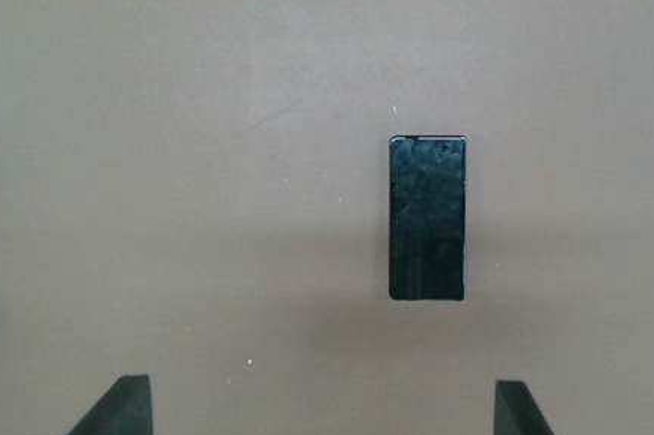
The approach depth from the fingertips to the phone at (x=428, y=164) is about 0.39 m.
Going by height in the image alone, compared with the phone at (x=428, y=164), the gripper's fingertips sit lower.
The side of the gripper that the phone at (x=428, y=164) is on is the right.
